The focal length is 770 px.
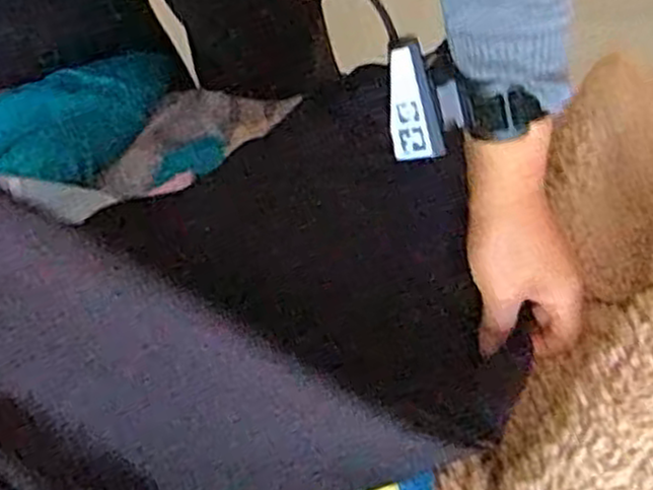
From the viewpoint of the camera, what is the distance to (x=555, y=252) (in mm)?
442

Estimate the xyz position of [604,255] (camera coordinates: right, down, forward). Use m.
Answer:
(0.186, 0.007, 0.493)

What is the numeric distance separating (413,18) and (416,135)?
456 millimetres

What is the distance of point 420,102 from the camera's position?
0.425m

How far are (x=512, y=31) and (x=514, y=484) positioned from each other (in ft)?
0.802

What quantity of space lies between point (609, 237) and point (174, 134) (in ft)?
1.308

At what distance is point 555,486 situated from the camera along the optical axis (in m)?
0.409

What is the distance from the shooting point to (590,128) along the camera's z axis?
1.795ft

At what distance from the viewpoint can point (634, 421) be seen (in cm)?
41.0

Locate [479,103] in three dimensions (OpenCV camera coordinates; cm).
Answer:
(8.5, -7.8, 40.9)

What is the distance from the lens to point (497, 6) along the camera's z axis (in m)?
0.372

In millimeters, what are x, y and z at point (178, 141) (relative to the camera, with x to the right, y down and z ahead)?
(-129, -95, 705)

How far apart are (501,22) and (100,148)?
429mm

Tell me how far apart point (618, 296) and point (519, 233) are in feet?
0.334

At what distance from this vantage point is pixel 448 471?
436 millimetres

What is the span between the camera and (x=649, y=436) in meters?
0.410

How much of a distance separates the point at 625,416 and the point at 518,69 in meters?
0.198

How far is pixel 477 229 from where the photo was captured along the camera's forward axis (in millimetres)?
446
